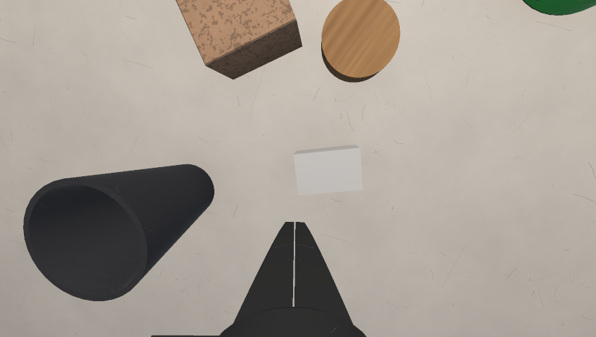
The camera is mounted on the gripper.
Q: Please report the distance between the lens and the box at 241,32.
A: The distance from the camera to the box at 241,32 comes out to 14.2 cm.
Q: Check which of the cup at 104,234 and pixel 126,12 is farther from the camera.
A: Ranking the cup at 104,234 and pixel 126,12 by depth, the farther comes out as pixel 126,12.
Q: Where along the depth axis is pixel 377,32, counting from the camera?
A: Relative to the camera, pixel 377,32 sits at a depth of 16.2 cm.
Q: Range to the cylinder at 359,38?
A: The distance between the lens and the cylinder at 359,38 is 16.3 cm.
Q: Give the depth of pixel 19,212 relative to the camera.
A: The camera is separated from pixel 19,212 by 23.6 cm.
